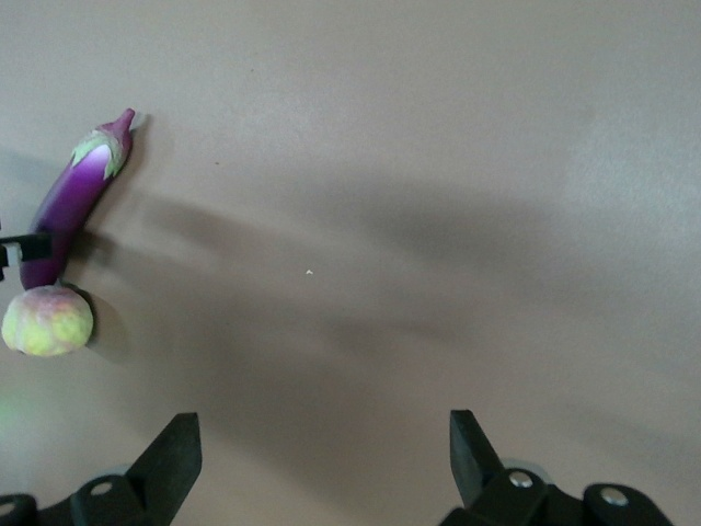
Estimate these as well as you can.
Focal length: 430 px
How far does the spot at (589,452) sit from the pale fruit near (47,319) (cm)? Just the number.
=> 47.6
What's the depth to the pale fruit near (47,319) (cm)? Just the number.
=> 41.2
What's farther from the viewpoint: the spot at (322,255) or the spot at (449,98)?
=> spot at (322,255)
Need depth of the spot at (377,509) from the camera. Give it in cm. Just the number.
=> 33.5
Measure how far the spot at (471,281) and the spot at (463,376) are from each other. Give it in cm. Just the number.
=> 6.7
